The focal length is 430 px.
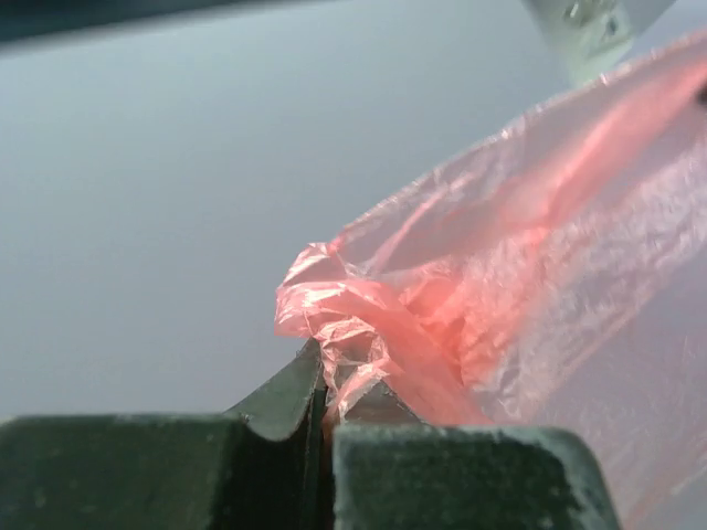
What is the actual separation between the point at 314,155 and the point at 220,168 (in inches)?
3.98

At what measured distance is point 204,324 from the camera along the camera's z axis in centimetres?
41.1

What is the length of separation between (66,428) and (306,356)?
8.3 cm

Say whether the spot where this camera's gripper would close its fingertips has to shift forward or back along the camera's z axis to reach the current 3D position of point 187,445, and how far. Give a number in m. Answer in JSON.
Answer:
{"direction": "back", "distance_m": 0.116}

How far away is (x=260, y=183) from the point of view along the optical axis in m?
0.453

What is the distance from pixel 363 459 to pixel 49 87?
60.8 cm

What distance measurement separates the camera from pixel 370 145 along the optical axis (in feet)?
1.545

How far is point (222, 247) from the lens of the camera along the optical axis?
433 mm

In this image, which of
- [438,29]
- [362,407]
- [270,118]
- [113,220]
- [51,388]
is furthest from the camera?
[438,29]

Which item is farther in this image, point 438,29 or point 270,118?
point 438,29

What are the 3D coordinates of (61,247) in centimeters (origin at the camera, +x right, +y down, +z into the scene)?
(-30.0, -2.1, 42.7)

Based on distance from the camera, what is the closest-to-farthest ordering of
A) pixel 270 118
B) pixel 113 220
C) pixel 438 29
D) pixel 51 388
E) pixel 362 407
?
1. pixel 362 407
2. pixel 51 388
3. pixel 113 220
4. pixel 270 118
5. pixel 438 29

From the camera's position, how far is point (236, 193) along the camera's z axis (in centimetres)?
44.9

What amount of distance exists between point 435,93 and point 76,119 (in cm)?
40.0

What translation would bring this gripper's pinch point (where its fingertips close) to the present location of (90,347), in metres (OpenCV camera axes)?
(-0.246, 0.050, 0.253)

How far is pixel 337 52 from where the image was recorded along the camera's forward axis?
20.02 inches

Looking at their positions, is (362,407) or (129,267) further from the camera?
(129,267)

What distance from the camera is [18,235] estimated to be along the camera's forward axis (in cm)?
42.7

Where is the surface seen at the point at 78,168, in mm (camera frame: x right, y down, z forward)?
(-297, -106, 449)

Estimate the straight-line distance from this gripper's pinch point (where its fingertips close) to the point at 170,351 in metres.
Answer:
0.311

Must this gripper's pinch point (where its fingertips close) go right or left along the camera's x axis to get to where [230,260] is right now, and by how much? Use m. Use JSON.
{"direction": "left", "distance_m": 0.122}

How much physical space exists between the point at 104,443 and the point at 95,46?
618 mm

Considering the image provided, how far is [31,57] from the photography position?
49.5cm

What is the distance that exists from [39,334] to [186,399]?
157mm

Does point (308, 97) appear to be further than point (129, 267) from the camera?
Yes

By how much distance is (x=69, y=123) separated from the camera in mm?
465

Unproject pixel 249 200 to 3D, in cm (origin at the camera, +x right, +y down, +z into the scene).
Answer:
(-11.6, -7.1, 44.7)
